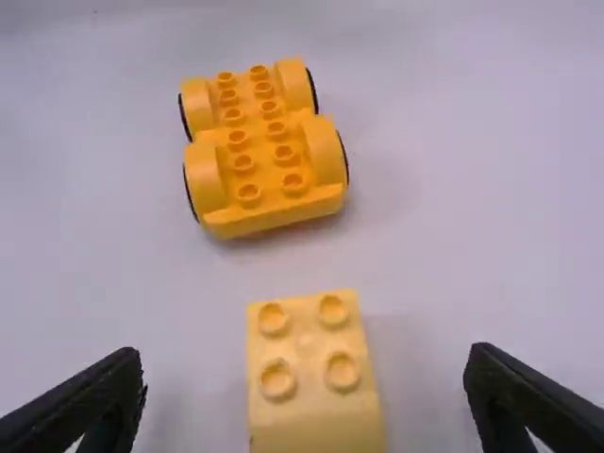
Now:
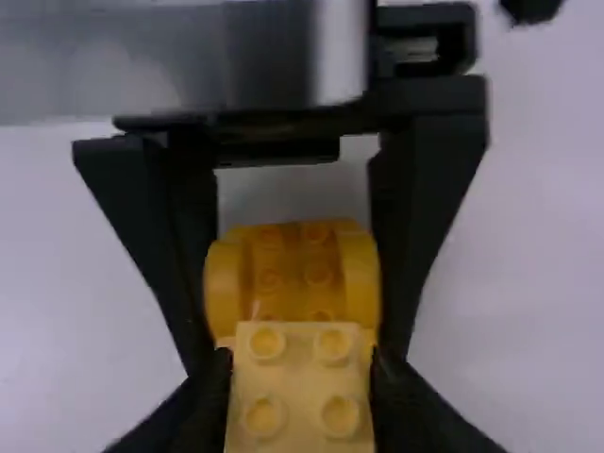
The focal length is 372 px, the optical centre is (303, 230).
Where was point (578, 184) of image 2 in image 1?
[439, 43]
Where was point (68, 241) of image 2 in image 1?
[60, 143]
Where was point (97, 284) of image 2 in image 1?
[92, 160]
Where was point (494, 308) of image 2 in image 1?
[396, 109]
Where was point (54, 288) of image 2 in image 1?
[55, 170]
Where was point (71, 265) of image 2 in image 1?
[66, 155]
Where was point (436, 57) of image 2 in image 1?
out of view
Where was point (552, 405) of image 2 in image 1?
[445, 145]
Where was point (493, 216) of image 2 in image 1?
[385, 68]
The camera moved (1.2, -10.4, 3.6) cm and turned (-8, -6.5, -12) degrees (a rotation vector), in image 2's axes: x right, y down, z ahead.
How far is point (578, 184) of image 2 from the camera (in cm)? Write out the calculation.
In image 1: (439, 43)
Lens distortion: small
Corrected for the turn = (439, 43) rotated by (8, 6.5, 12) degrees = (551, 2)
Shift in y = 2 - 184 = -182 px
Pixels from centre = 2 - 230 = -228 px
Depth = (focal length * move down - pixels from centre * move ahead) / shift = (372 * (-10.4) - (-228) * 3.6) / (-182) = (-3868.8 - (-820.8)) / (-182) = -3048 / (-182) = 16.7 cm
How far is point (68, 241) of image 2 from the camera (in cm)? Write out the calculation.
In image 1: (60, 143)
Lens distortion: small
Corrected for the turn = (60, 143) rotated by (8, 6.5, 12) degrees = (133, 49)
Shift in y = 49 - 241 = -192 px
Pixels from centre = 49 - 230 = -181 px
Depth = (focal length * move down - pixels from centre * move ahead) / shift = (372 * (-10.4) - (-181) * 3.6) / (-192) = (-3868.8 - (-651.6)) / (-192) = -3217.2 / (-192) = 16.8 cm
